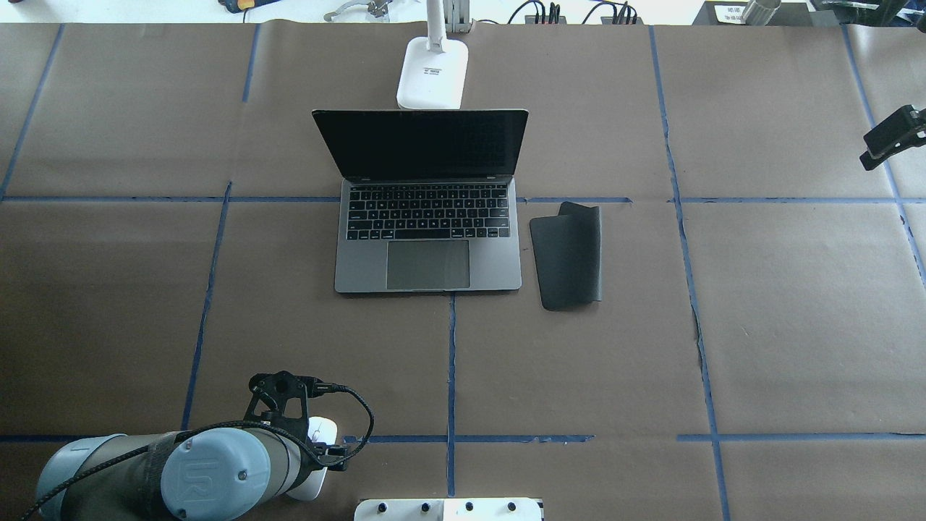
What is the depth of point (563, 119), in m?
0.962
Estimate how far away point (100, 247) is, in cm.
85.8
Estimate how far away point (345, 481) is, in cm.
73.5
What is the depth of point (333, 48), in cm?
102.1
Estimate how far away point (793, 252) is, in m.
0.865
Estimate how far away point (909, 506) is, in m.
0.734
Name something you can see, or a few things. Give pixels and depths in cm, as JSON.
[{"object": "grey laptop", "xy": [427, 202], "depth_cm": 89.0}, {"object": "black mouse pad", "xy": [568, 243], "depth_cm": 86.2}, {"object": "grabber stick tool", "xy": [377, 8], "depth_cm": 116.8}, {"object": "white desk lamp", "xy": [432, 75], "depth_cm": 96.9}, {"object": "black box with cylinder", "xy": [753, 11], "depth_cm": 107.7}]
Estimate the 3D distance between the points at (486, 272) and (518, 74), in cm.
42.0
